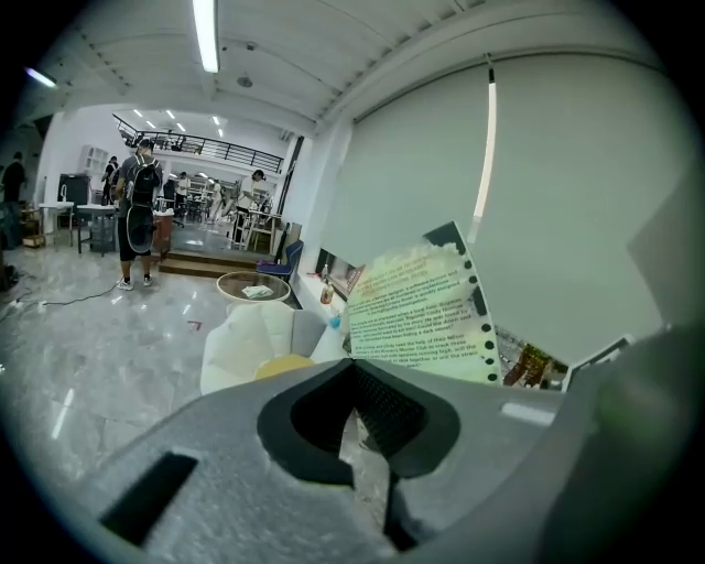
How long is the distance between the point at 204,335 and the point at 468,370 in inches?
65.47

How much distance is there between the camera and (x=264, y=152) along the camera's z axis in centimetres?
546.3

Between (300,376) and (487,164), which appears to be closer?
(300,376)

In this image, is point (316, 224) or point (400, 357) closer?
point (400, 357)

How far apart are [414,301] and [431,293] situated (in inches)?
0.85

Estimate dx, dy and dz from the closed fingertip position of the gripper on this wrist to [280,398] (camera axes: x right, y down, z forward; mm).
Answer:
(-39, -1, -51)

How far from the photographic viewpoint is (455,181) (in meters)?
0.77

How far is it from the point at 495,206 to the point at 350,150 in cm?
183.3

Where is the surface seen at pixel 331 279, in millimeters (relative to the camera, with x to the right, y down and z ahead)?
(-280, 19, 2091)

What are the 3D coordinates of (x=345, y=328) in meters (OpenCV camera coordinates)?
(-0.051, 0.334, 1.054)

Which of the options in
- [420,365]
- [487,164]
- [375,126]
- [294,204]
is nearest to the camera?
[420,365]

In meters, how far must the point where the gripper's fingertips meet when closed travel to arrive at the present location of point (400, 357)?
0.09

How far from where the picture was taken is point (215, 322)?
1246 millimetres

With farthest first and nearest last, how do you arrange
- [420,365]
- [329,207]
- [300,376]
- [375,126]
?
[329,207] > [375,126] > [420,365] > [300,376]

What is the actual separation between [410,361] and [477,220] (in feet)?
2.73

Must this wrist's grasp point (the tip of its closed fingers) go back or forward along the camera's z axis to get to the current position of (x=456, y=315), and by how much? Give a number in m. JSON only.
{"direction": "forward", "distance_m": 0.043}

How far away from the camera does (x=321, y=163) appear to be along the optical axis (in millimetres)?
1934

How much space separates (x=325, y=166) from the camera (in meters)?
1.85

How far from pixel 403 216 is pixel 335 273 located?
1407 mm

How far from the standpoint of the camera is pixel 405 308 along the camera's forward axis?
0.19 metres

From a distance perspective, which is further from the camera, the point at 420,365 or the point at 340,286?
the point at 340,286

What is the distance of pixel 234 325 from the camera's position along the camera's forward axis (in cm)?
82.1

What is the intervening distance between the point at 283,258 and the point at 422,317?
114.85 inches

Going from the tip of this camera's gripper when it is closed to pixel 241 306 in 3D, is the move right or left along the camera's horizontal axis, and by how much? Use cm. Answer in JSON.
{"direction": "left", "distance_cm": 72.0}

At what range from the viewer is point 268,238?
3.12 metres

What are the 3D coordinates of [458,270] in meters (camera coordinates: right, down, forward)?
(0.115, -0.008, 0.163)

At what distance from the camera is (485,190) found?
638mm
